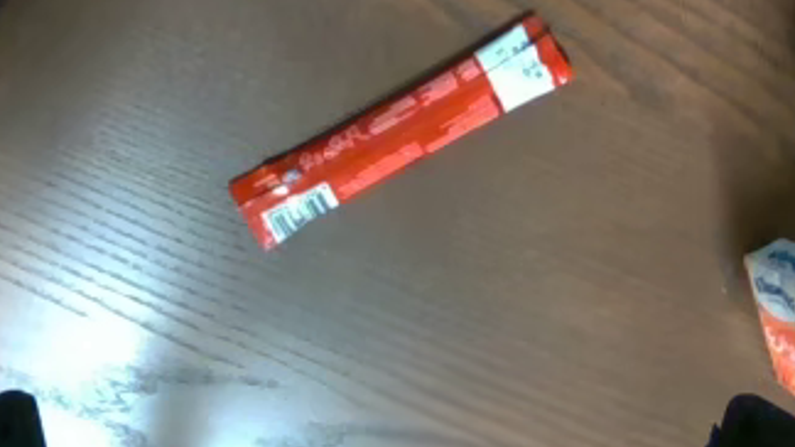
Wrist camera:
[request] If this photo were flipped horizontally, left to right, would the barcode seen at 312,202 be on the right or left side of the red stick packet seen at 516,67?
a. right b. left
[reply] a. right
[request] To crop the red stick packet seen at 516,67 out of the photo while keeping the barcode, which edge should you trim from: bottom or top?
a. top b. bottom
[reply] a. top
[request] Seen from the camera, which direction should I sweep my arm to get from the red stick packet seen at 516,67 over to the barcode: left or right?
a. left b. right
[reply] a. left
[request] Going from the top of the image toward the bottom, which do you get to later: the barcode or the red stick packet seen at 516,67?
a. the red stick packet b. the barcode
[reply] b. the barcode
